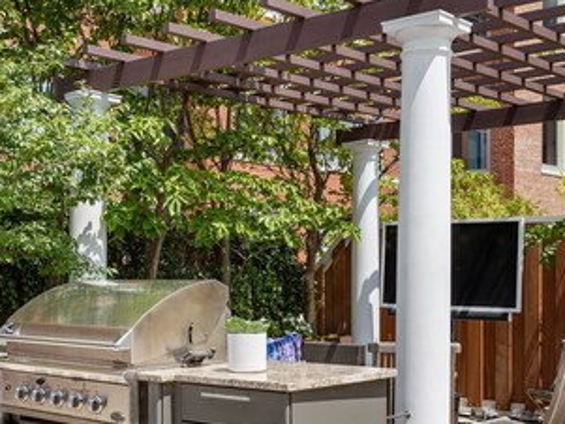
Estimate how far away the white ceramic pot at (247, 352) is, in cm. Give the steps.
Endpoints: (226, 352), (267, 352)
True span ~ 18.2 cm
Span in pixels = 267 - 226 = 41 px
Focal length ~ 950 px
Distance from the camera = focal length * true span / span in pixels = 950 * 18.2 / 41 = 421.7 cm
